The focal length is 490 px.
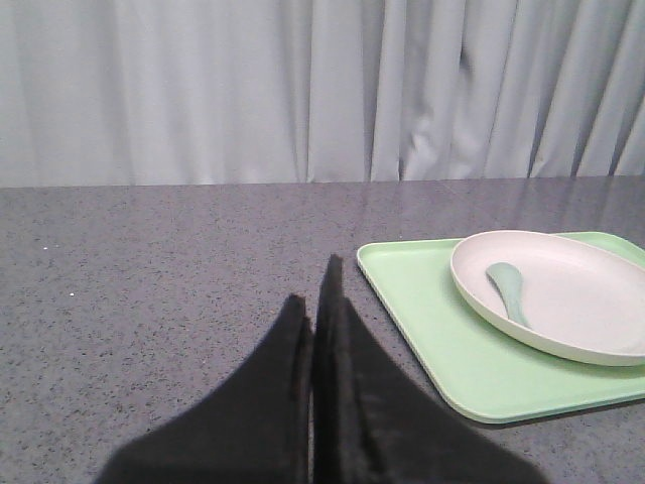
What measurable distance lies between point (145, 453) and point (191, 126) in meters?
0.705

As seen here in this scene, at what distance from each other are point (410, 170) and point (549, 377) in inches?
19.38

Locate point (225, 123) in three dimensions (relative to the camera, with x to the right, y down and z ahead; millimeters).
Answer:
(-145, -142, 733)

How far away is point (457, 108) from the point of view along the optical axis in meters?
0.834

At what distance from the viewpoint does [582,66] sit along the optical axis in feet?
2.773

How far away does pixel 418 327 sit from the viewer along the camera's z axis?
0.465 metres

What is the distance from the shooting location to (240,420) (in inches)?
2.61

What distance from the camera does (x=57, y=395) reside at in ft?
1.182

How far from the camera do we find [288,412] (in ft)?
0.225

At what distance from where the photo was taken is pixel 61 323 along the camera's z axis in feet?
1.424

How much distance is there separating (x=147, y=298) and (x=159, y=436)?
44.2 centimetres

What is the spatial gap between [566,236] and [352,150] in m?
0.339

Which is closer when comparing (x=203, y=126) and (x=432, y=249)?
(x=432, y=249)

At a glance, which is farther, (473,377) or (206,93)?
(206,93)

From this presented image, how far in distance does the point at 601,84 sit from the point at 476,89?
9.85 inches

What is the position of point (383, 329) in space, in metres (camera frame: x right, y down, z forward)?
(0.056, 0.102, 0.462)

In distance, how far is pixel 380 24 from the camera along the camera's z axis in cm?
73.5

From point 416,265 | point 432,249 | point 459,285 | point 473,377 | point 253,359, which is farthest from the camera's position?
point 432,249

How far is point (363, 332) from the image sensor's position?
0.099 meters

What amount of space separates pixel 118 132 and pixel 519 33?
2.066 ft

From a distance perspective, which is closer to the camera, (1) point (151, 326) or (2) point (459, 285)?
(1) point (151, 326)

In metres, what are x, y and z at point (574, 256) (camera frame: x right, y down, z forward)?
(0.298, 0.044, 0.590)

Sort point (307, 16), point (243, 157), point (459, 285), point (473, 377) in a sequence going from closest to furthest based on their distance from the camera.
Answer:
1. point (473, 377)
2. point (459, 285)
3. point (307, 16)
4. point (243, 157)
